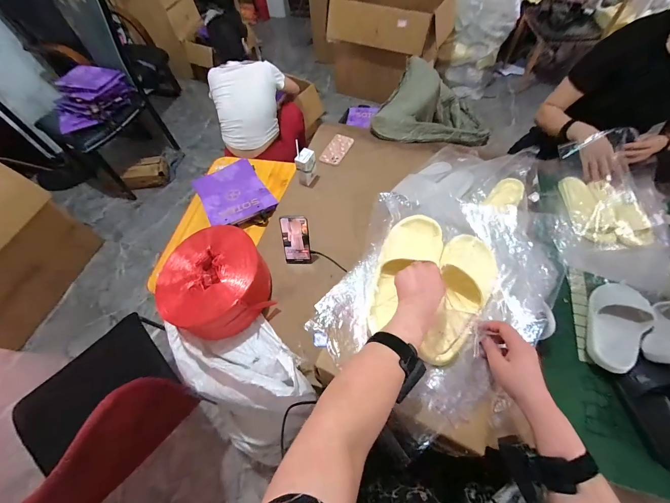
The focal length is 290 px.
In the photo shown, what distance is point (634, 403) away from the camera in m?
0.675

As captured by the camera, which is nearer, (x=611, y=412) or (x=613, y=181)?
(x=611, y=412)

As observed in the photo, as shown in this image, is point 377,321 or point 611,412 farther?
point 611,412

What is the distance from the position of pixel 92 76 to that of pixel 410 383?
2.258 m

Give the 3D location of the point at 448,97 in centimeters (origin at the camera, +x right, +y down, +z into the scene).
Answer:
(57.9, -78.5, 147.2)

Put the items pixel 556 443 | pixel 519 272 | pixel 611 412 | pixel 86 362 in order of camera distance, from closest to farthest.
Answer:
pixel 556 443, pixel 519 272, pixel 611 412, pixel 86 362

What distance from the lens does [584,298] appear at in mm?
819

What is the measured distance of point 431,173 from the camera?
3.135 feet

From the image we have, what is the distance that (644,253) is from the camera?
88.7 centimetres

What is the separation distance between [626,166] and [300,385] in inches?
46.20

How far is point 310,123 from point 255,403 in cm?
221.8

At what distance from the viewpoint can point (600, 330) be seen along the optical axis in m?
0.723

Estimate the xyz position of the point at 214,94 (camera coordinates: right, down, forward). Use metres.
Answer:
(-0.666, -0.869, 1.602)

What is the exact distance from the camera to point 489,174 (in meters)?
0.955

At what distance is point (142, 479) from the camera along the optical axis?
118.9cm

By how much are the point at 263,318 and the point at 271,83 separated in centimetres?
136.5

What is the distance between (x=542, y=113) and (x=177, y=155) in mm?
2280

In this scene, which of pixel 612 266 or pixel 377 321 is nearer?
pixel 377 321

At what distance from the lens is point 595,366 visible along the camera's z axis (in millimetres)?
719

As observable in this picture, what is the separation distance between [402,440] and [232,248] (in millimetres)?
589

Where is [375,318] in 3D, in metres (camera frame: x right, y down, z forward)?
(0.071, 0.118, 0.511)

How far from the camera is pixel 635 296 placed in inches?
30.68

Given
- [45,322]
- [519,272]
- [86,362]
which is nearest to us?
[519,272]
